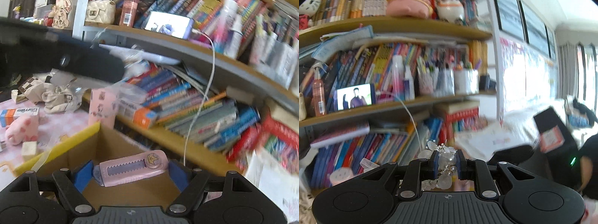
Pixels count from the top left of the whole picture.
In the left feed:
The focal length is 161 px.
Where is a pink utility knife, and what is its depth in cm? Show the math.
Pixel: (133, 170)
Edge pixels: (94, 177), (168, 160)
Size in the image = √((168 − 94)² + (177 − 160)²) = 76 px
True size ≈ 6.9 cm
Distance = focal length × true size / size in the image = 161 × 6.9 / 76 = 14.6 cm
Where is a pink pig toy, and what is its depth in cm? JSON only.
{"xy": [22, 131], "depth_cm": 36.9}
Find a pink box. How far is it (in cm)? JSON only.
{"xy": [102, 107], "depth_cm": 45.1}
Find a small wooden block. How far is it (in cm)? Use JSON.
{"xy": [29, 149], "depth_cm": 34.7}
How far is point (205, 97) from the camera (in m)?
0.393
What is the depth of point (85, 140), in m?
0.329
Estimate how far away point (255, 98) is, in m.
0.416
